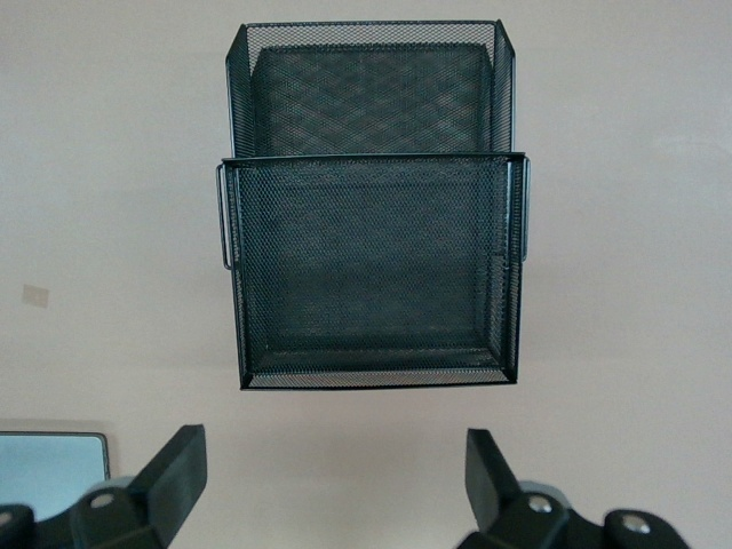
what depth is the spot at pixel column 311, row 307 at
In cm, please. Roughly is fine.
53cm
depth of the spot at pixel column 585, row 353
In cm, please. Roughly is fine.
55cm
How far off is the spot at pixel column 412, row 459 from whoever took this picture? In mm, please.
568mm
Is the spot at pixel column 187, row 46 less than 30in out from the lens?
yes
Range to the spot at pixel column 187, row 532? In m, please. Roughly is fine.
0.58m
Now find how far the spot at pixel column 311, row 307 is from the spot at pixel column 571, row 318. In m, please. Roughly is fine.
0.32m
